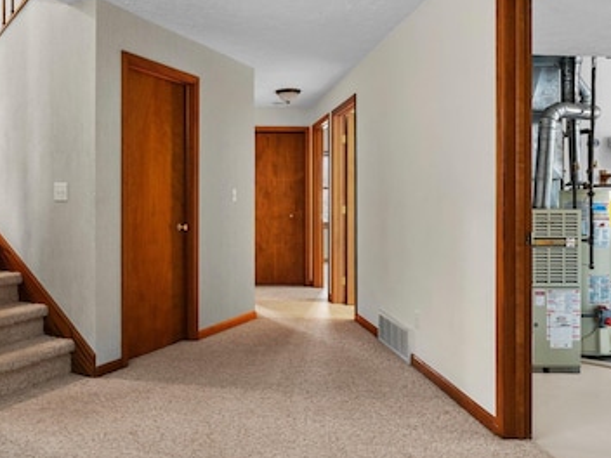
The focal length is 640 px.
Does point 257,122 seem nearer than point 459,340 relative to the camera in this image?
No

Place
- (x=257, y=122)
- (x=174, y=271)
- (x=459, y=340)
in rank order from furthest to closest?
(x=257, y=122)
(x=174, y=271)
(x=459, y=340)

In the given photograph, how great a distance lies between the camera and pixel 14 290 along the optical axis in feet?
13.2

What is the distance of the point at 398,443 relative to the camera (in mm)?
2940

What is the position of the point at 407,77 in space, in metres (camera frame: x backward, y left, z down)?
(-4.44, -0.68, -1.04)

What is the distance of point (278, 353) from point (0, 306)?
6.41ft

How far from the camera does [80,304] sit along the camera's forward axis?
384 centimetres

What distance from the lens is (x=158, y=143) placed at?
4.58 metres

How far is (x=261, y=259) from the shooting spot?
27.7 ft

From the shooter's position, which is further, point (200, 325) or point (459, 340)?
point (200, 325)

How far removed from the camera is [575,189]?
4.93m

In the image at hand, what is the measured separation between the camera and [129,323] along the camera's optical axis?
4215 millimetres

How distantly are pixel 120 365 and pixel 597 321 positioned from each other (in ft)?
11.3

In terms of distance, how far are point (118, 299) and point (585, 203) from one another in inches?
137

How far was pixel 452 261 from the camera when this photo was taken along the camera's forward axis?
3.69 meters

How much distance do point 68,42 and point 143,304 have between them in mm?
1845

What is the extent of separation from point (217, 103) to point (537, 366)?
3.12 m

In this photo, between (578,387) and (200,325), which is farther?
(200,325)

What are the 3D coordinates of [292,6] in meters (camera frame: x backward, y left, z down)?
(-4.05, 0.09, -1.42)

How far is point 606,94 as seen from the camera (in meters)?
5.92

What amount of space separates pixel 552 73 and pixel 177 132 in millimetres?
2953

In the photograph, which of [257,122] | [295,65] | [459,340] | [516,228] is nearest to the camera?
[516,228]

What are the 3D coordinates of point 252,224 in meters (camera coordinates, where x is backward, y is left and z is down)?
(-5.91, 0.50, -0.04)
